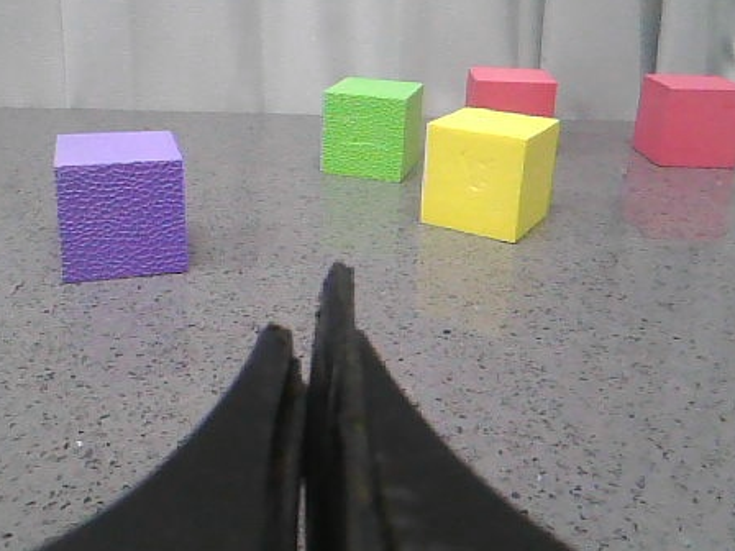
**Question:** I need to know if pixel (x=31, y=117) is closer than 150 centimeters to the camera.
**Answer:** yes

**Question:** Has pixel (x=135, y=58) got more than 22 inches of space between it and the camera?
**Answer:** yes

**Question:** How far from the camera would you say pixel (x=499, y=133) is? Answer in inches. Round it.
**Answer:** approximately 18 inches

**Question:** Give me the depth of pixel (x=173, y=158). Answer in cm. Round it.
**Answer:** approximately 39 centimeters

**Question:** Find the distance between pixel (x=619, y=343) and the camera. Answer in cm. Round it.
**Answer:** approximately 36 centimeters

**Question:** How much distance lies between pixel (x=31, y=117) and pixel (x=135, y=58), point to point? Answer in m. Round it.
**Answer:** approximately 0.11 meters

